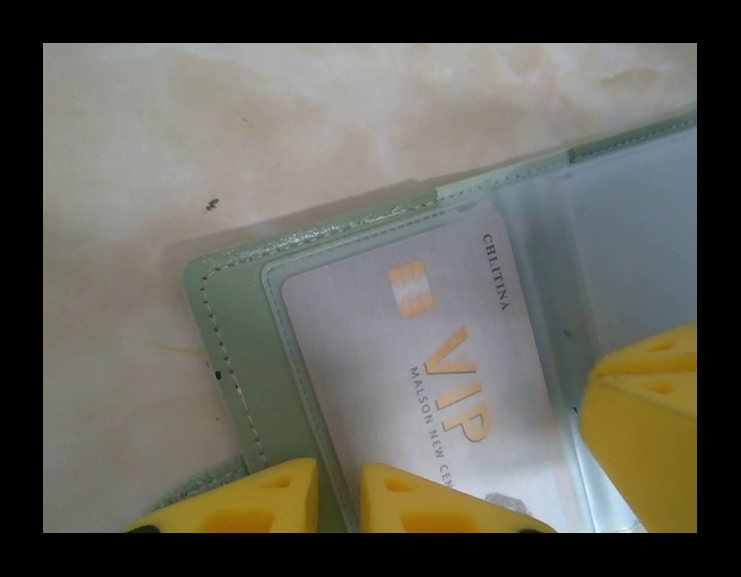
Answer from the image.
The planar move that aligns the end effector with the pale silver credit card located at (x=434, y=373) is 2.1 cm right and 1.8 cm up.
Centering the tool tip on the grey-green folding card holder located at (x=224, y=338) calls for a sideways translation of 2.3 cm left.
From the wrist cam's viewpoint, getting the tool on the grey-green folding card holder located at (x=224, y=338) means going up.
